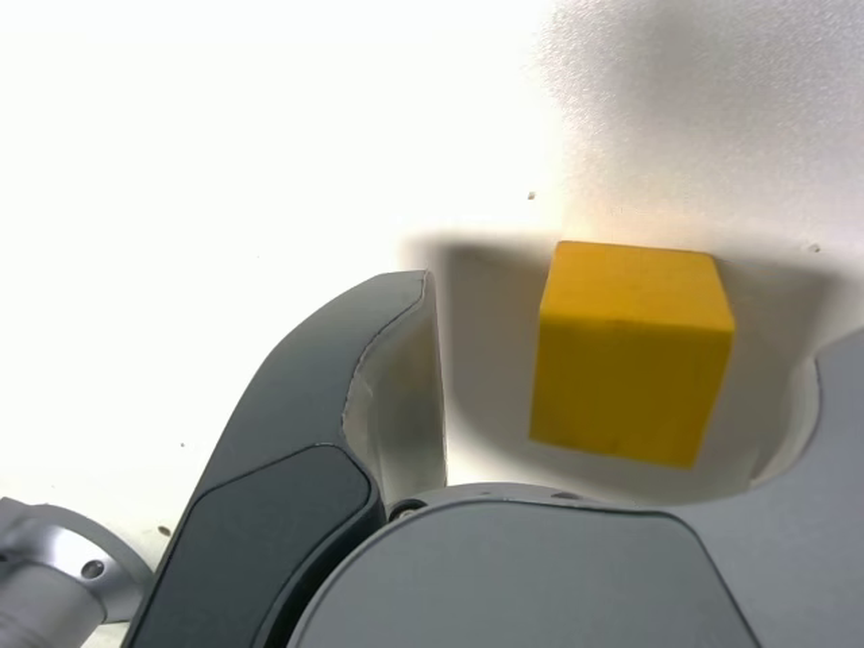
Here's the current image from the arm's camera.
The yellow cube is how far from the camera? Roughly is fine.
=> About 11 cm.
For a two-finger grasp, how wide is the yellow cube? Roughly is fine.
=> I'd put it at 4 cm.
